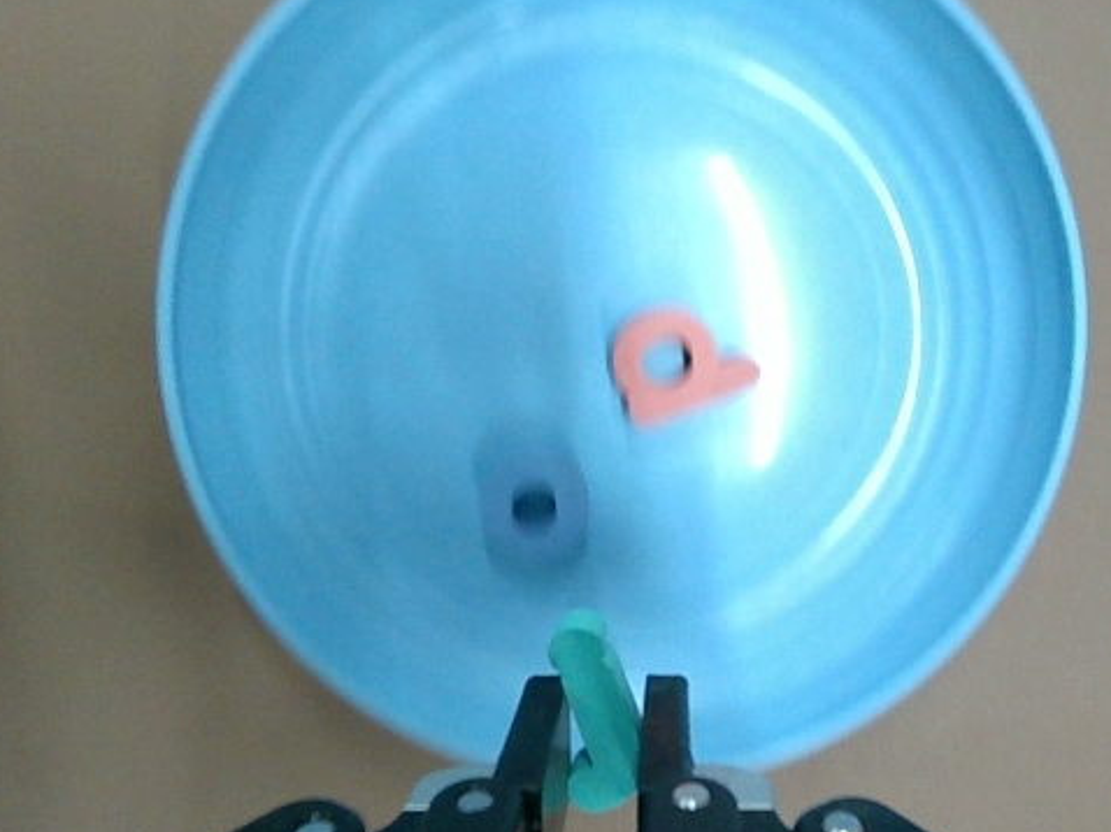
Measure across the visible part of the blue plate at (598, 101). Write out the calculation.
Real size ~ 19.5 cm
Edges: (158, 299), (1083, 315)
Size in the image = sqrt((1083 - 158)**2 + (315 - 299)**2) = 925 px
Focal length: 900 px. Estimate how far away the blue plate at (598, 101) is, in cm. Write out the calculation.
Depth = focal length * real size / size in the image = 900 * 19.5 / 925 = 19.0 cm
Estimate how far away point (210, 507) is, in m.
0.19
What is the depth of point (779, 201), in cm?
21.1
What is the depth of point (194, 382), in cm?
18.8
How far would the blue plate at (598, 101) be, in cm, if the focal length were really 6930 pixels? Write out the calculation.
Depth = focal length * real size / size in the image = 6930 * 19.5 / 925 = 146.1 cm
